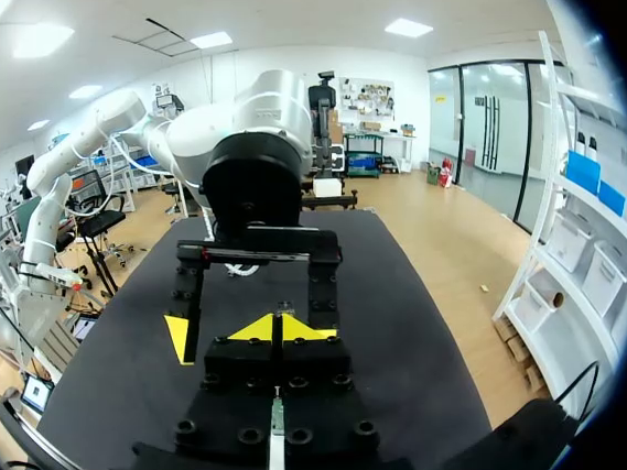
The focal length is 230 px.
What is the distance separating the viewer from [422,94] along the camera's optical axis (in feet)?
11.303

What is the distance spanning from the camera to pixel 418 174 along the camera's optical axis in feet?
12.994

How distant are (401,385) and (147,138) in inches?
26.46

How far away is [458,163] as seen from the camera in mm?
3429

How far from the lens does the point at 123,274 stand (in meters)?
1.525

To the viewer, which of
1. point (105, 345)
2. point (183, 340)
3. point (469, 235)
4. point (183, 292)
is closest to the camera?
point (183, 340)

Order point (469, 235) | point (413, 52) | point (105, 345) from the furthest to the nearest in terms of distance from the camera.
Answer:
1. point (413, 52)
2. point (469, 235)
3. point (105, 345)

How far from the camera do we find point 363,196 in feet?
9.608

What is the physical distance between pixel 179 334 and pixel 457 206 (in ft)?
10.830

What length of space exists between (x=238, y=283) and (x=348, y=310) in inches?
8.84

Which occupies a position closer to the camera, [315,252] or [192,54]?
[315,252]

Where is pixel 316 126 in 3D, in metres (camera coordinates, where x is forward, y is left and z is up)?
(2.308, -0.058, 1.168)

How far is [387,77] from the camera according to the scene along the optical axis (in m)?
3.262

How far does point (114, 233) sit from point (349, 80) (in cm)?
424.2

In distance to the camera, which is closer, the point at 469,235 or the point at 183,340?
the point at 183,340

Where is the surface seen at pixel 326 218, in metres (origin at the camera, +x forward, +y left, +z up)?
(0.707, -0.040, 0.050)

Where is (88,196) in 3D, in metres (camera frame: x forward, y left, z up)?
(1.638, 2.458, 0.430)

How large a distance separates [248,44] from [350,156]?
8.441 feet

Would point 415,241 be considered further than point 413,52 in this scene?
No

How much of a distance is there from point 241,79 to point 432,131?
3.613 m

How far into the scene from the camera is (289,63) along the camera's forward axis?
117.86 inches

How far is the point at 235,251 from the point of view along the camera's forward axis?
182 mm

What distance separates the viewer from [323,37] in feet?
8.953
